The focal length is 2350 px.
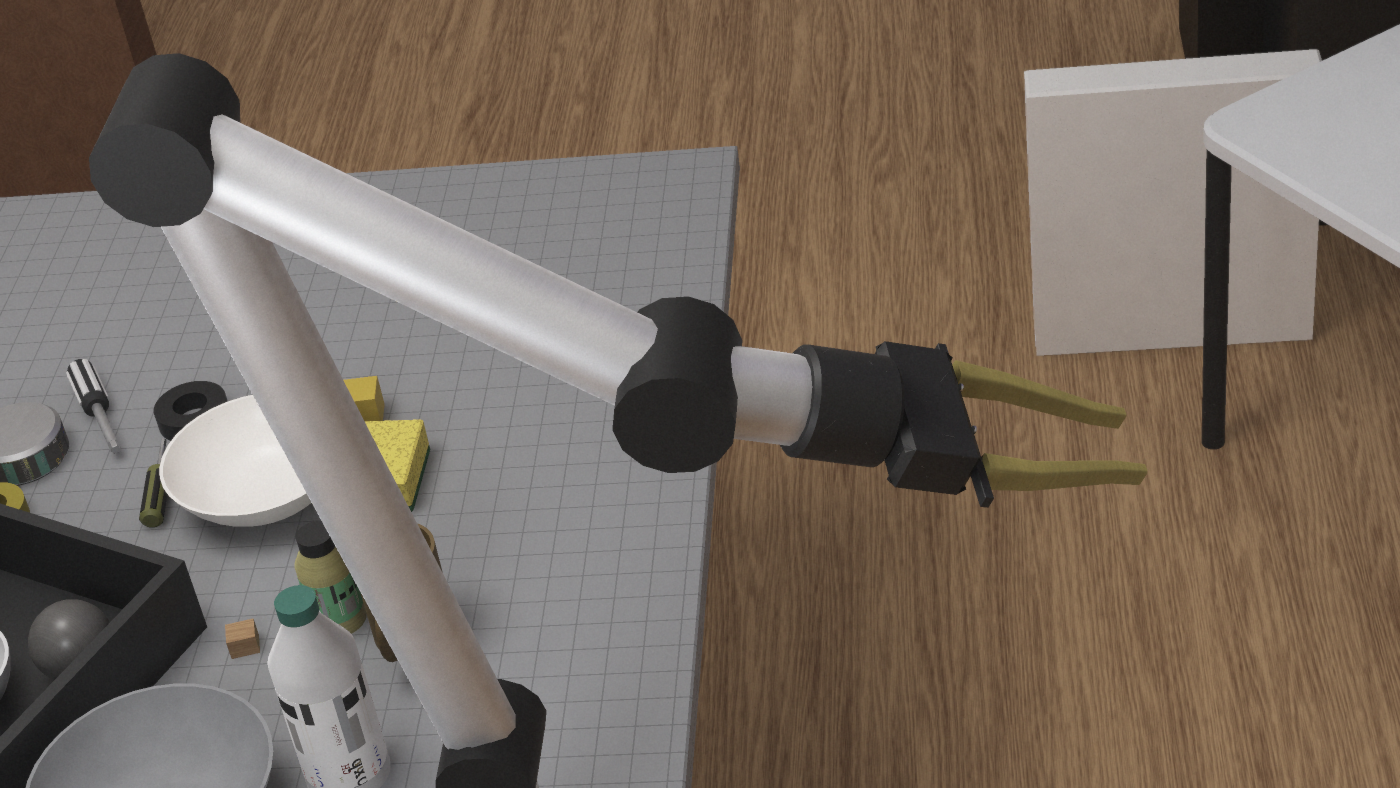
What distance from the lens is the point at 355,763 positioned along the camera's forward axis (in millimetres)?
1748

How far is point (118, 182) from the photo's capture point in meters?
1.29

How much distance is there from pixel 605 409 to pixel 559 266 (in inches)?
9.25

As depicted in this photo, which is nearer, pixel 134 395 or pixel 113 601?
pixel 113 601

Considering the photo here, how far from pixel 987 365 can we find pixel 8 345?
1.30 m

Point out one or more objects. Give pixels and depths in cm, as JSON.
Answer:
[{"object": "bottle", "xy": [328, 577], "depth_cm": 187.3}]

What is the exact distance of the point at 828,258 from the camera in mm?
3289

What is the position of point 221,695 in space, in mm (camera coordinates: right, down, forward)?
(-366, 231, 1799)

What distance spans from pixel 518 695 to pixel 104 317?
87.9 cm

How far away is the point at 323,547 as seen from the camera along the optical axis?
1.86 metres

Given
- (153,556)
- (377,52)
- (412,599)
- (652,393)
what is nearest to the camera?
(652,393)

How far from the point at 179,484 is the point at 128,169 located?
0.80 meters

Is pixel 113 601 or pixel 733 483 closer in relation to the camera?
pixel 113 601

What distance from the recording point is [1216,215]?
2665 mm

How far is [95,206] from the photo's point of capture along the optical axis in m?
2.48

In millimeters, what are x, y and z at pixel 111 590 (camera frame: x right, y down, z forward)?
(-489, 163, 1957)

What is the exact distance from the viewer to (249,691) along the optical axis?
6.156 feet

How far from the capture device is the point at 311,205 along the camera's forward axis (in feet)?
4.23
